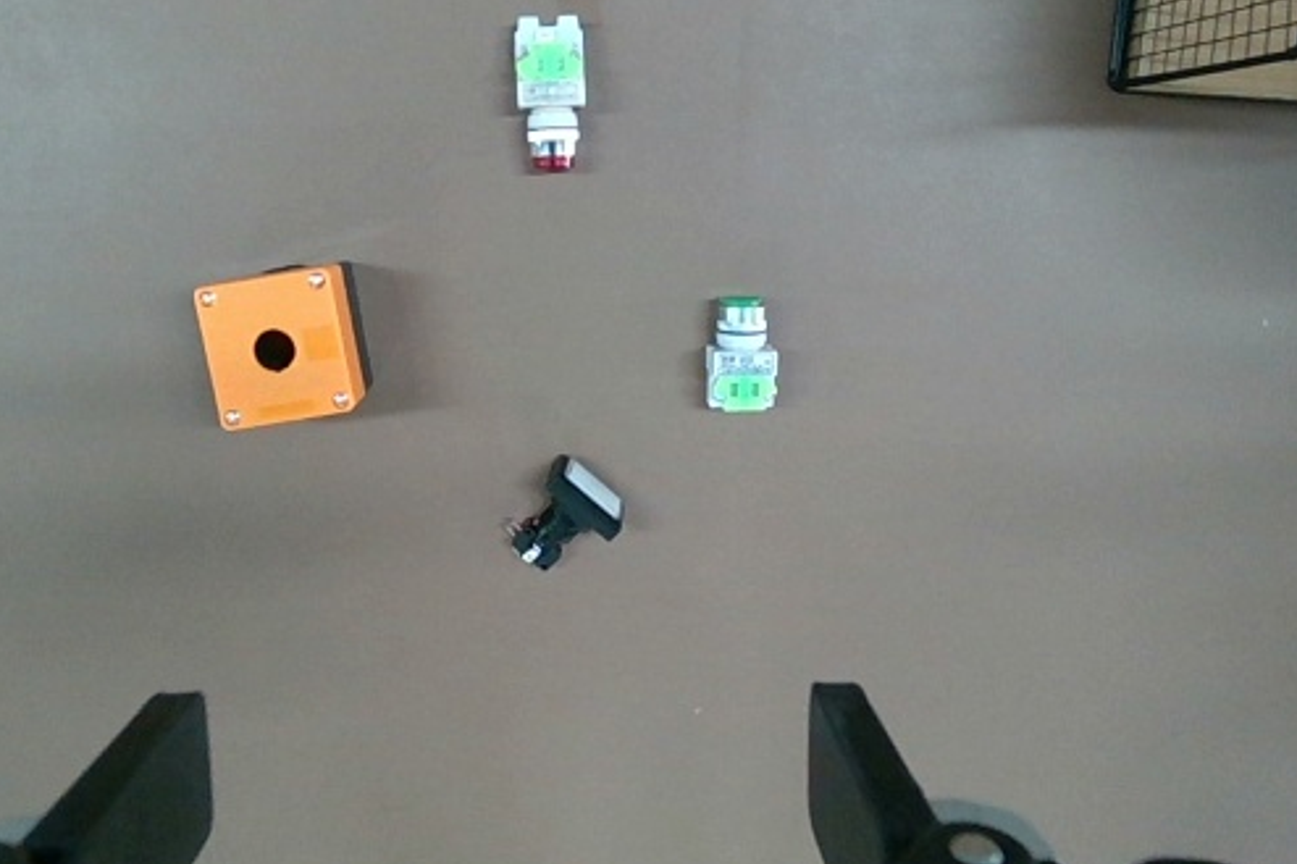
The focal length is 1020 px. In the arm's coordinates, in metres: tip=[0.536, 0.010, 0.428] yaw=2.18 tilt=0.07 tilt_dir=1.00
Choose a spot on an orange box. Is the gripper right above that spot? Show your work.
Orange box: at (276, 329)
Going straight down, the gripper lands at: (544, 323)
Error right in the image ≈ -0.139 m
Error up in the image ≈ 0.009 m
Image right, in the arm's axes = (cos(yaw), sin(yaw)) = (cos(2.18), sin(2.18)) = (-0.572, 0.820)
Image up, in the arm's axes = (-sin(yaw), cos(yaw)) = (-0.820, -0.572)
Move = error right · image right + error up · image up = -0.139 · (-0.572, 0.820) + 0.009 · (-0.820, -0.572) = (0.072, -0.119) m
Target = tip + move = (0.536, 0.010) + (0.072, -0.119) = (0.608, -0.109) m
Length of the move = √(0.072² + (-0.119)²) = 0.139 m
Lined up (within 0.02 m)? 0.139 ≥ 0.02, so no
